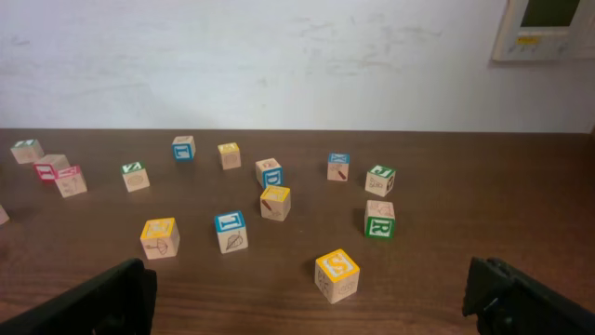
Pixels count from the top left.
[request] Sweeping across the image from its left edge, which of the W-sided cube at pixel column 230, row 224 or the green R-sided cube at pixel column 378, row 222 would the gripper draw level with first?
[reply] The W-sided cube.
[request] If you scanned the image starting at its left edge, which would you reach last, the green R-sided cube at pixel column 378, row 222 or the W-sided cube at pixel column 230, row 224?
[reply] The green R-sided cube.
